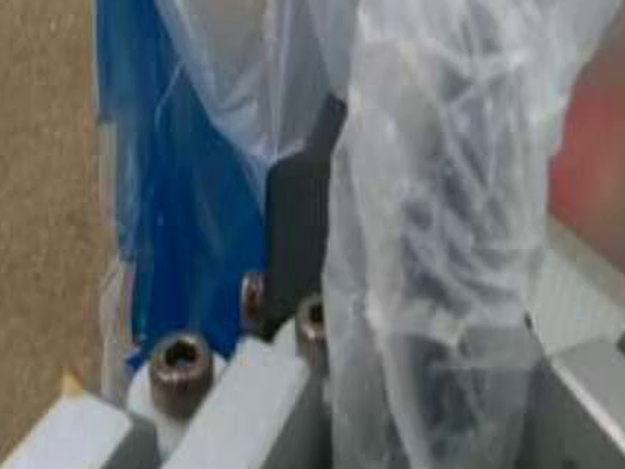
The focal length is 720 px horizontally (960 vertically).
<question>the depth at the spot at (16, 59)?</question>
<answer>0.463 meters</answer>
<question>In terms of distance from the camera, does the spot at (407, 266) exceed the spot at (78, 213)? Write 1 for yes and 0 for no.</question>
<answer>0</answer>
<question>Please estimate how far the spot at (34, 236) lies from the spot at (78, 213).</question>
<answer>0.029 meters</answer>
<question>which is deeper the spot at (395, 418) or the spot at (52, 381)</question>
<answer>the spot at (52, 381)</answer>
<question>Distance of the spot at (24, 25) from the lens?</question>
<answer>0.470 meters</answer>
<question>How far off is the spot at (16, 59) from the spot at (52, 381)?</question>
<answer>0.162 meters</answer>
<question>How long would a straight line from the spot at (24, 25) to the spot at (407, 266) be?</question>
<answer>0.445 meters</answer>
